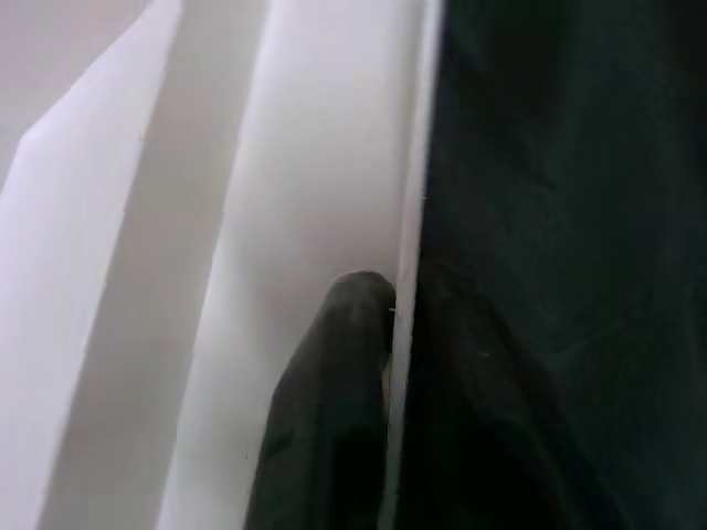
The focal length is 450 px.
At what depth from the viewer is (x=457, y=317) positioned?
6.8 cm

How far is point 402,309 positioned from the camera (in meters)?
0.08

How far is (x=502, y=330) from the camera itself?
66 mm

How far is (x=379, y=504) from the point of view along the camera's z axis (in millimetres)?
63

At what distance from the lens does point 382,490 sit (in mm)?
64

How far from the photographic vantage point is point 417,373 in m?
0.07

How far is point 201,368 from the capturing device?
12.9cm

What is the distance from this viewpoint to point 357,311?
0.07 meters
